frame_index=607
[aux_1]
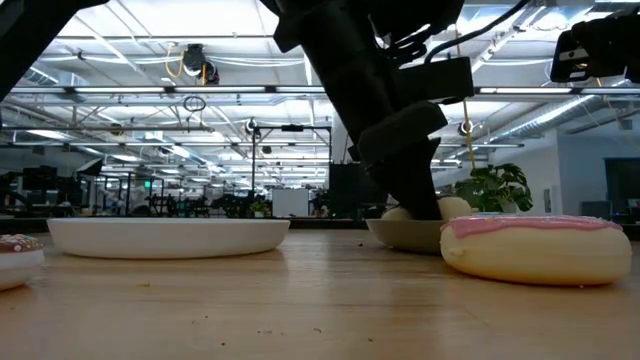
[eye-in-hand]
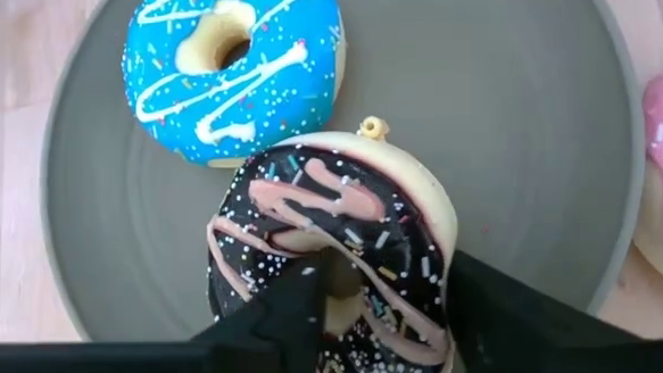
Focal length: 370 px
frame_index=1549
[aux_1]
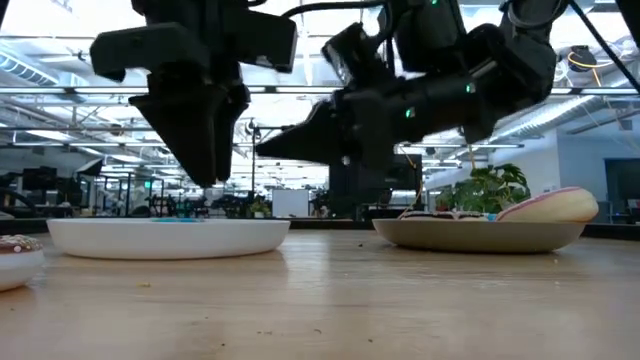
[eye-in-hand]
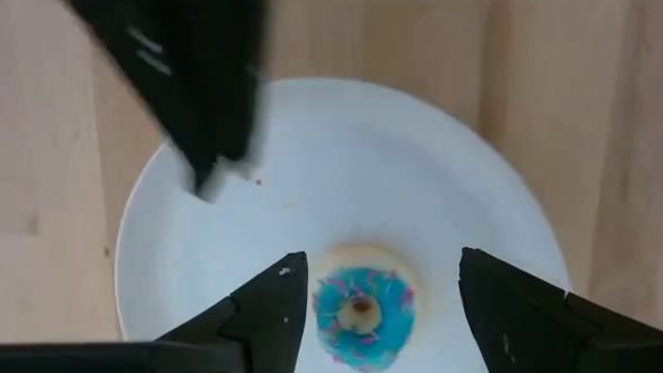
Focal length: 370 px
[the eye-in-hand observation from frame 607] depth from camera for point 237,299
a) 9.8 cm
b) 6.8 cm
a)
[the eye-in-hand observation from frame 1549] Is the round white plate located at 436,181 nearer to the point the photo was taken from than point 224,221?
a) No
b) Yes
b)
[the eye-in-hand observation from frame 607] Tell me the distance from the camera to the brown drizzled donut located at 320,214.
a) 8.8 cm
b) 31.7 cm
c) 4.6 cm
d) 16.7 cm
a)
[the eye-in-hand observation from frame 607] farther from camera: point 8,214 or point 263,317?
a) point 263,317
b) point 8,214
b)
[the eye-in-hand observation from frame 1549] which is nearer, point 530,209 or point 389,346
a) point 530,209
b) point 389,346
a)
